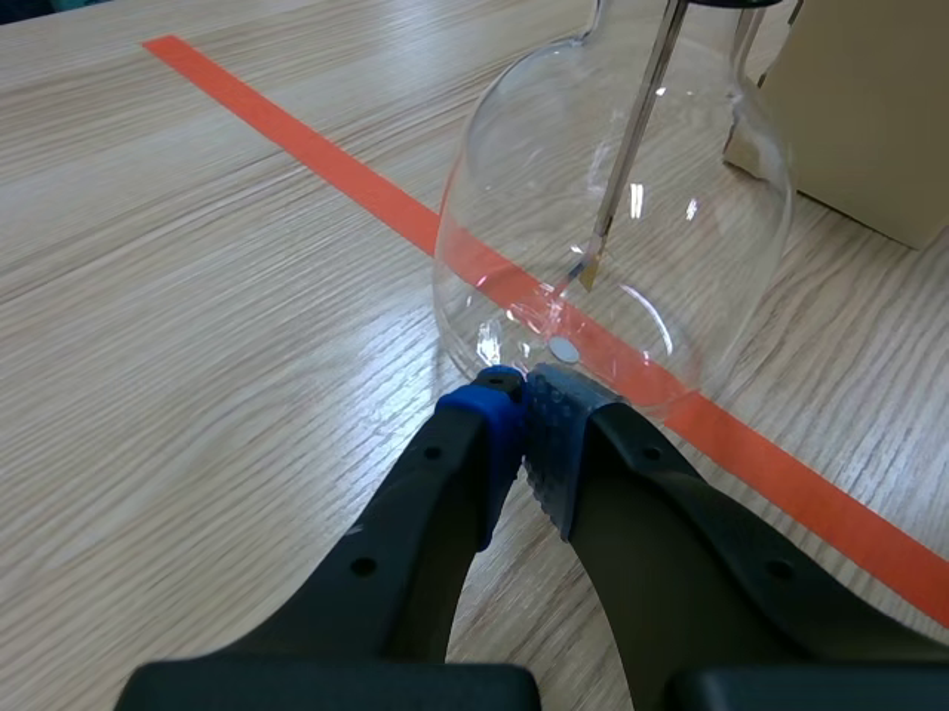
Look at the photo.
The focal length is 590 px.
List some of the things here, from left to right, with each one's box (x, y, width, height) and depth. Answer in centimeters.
1. red tape strip: [144, 36, 805, 591]; 16.1 cm
2. metal thermometer probe: [574, 0, 116, 290]; 14.0 cm
3. cardboard box: [762, 0, 187, 249]; 23.6 cm

